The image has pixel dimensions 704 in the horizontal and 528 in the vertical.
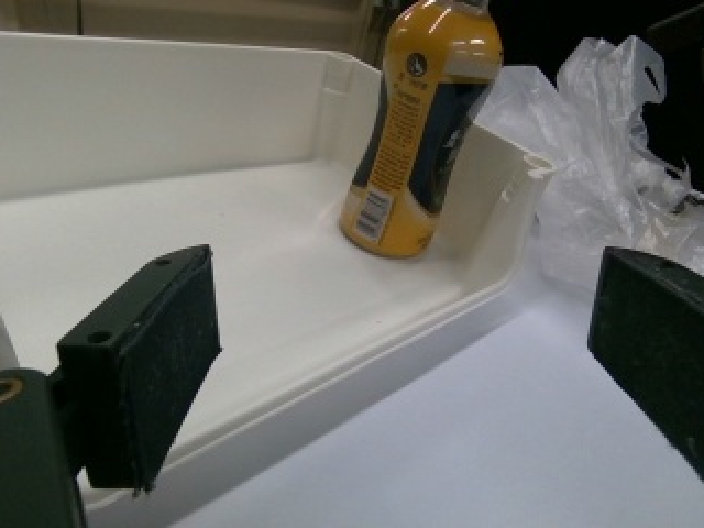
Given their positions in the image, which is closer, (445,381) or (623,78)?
(445,381)

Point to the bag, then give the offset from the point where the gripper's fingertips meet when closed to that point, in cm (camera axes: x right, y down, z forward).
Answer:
[619, 166], offset (15.8, -6.4, 18.7)

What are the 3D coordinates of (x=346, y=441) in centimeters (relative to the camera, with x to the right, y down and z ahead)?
(-0.2, 7.0, 18.9)

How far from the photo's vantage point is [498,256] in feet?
0.875

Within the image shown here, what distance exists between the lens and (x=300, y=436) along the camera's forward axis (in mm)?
185

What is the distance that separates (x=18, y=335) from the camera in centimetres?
18.7

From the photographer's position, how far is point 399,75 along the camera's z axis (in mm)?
248

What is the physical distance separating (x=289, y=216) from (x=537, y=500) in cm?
20.7

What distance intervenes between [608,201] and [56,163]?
324 millimetres

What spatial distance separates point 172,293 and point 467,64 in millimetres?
207

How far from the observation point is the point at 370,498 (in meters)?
0.172

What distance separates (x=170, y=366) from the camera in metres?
0.081

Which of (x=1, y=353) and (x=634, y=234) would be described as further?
(x=634, y=234)

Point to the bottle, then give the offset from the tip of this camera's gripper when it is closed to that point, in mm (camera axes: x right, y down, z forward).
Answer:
(423,122), offset (27, -77, 141)

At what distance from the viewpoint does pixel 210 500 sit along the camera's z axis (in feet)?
0.521

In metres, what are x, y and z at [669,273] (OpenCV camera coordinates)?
(0.058, 0.002, 0.086)

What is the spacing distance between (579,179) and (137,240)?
262 mm

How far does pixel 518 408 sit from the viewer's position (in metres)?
0.222

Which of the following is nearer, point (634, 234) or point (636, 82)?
point (634, 234)

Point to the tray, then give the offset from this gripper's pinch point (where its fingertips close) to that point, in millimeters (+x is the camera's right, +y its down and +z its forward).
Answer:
(223,251), offset (-82, -9, 153)
